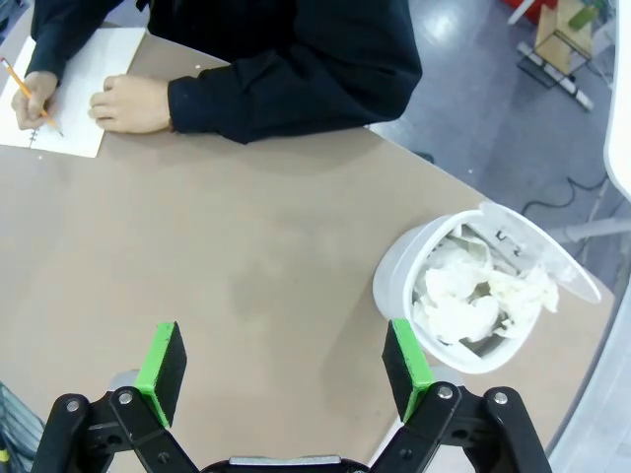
nearer the camera? the paper at (471,301) or pixel (571,254)
Return JSON.
Answer: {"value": "paper at (471,301)"}
Find the distance between pixel (205,104) and the camera. Report lengths in centimeters. Return JSON.
Answer: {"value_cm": 36.1}
How much is the distance from pixel (370,106) to the paper at (471,301) in centimeters? Return JSON.
Answer: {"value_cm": 22.7}
how far between pixel (571,254) and pixel (212,101)
Report lengths in centimeters. Return JSON.
Answer: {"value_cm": 160.2}
Tell me how far into the scene pixel (199,270) sits, measured from the camera. Report lengths in centimeters. Return JSON.
Answer: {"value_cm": 40.6}
How far away from the viewer does pixel (212,101) sit in centimeters? Return JSON.
Answer: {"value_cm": 36.1}
i need the depth for pixel (303,157)
Report lengths in centimeters. Return JSON.
Answer: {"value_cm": 41.7}
